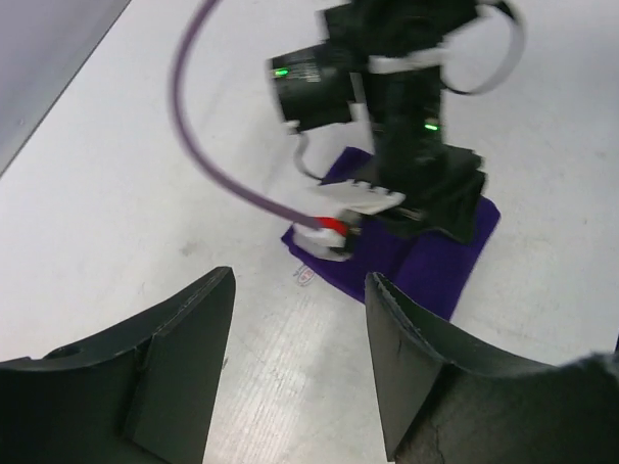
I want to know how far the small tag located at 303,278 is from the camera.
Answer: 424 millimeters
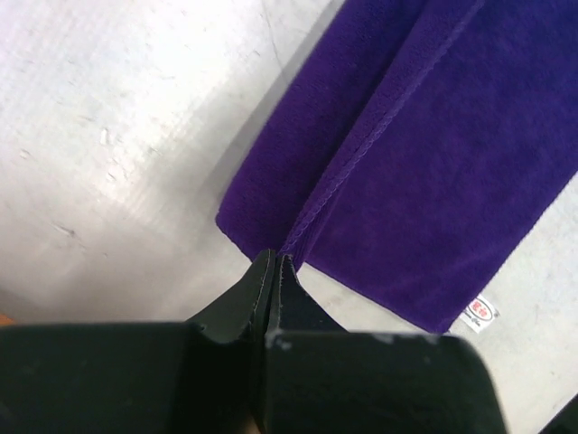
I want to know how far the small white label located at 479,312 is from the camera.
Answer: 269 millimeters
